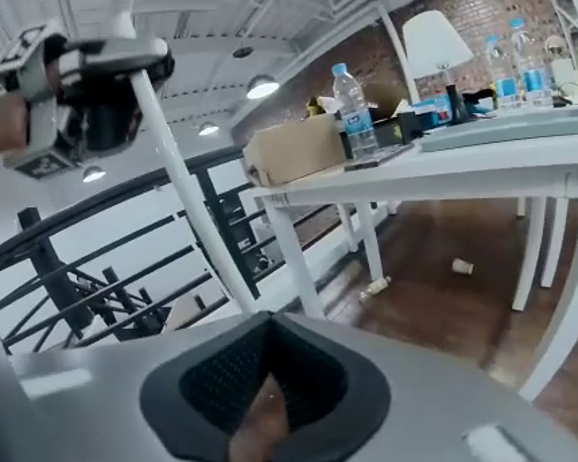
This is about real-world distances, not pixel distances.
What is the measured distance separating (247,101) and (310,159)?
215.20 inches

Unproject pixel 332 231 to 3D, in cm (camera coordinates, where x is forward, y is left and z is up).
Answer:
(155.0, -32.9, -0.1)

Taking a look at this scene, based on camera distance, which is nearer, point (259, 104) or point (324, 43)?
point (324, 43)

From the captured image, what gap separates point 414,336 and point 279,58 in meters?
4.857

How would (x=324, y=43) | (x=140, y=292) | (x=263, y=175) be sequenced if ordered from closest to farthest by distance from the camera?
(x=263, y=175), (x=324, y=43), (x=140, y=292)

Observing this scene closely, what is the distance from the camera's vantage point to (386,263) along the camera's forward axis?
1252mm

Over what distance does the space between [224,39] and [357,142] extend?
134.08 inches

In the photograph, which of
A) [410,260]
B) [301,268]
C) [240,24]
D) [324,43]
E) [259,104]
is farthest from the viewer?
[259,104]

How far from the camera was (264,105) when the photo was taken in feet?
14.881

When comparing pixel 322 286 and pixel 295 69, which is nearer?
pixel 322 286

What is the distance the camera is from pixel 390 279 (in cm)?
109.1

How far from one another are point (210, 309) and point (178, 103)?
4.466m

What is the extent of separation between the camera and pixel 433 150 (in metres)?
0.276

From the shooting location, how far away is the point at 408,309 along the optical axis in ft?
2.901

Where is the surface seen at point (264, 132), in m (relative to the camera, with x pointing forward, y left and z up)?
(0.434, 0.054, 0.226)

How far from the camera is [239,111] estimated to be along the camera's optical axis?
504.1 centimetres

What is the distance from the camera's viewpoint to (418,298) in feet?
2.993

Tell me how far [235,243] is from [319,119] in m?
0.803

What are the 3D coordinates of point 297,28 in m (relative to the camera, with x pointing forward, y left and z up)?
(2.561, -0.208, 3.436)

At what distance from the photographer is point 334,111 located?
52.7 cm

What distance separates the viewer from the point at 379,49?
2.185 metres

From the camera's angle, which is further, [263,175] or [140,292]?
[140,292]
